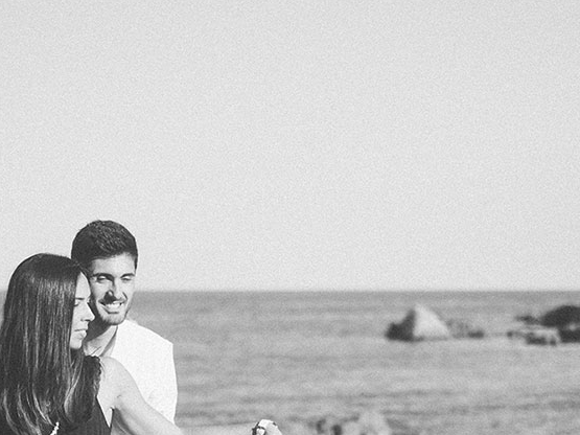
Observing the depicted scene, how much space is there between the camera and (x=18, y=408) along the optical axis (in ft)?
14.7

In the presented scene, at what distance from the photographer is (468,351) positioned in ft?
191

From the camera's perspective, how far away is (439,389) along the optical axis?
38.3 metres

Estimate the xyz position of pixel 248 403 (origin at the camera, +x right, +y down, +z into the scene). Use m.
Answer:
(-1.29, 5.74, 33.69)

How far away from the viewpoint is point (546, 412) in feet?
102

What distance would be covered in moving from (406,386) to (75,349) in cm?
3556

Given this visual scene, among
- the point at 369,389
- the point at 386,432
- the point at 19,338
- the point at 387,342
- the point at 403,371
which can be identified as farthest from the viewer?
the point at 387,342

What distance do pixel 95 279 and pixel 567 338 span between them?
6149 centimetres

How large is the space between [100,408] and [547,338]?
59.9 metres

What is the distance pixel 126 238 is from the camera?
229 inches

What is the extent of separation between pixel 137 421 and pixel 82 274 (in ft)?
2.62

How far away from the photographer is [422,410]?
3162cm

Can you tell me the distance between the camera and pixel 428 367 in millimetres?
48606

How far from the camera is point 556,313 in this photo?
79697mm

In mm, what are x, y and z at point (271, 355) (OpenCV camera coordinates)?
(-950, 6945, 55105)

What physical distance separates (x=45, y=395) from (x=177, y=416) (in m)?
26.3

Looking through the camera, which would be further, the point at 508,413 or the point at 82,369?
the point at 508,413

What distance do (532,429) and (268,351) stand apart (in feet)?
101

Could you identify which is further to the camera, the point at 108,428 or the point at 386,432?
the point at 386,432

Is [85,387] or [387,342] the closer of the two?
[85,387]

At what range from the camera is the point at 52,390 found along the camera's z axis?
4.54m

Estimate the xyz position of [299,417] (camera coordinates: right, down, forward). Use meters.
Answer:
(0.26, 5.59, 30.40)

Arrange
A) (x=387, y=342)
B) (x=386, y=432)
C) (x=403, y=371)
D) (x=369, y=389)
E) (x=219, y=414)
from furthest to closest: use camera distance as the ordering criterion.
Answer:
1. (x=387, y=342)
2. (x=403, y=371)
3. (x=369, y=389)
4. (x=219, y=414)
5. (x=386, y=432)
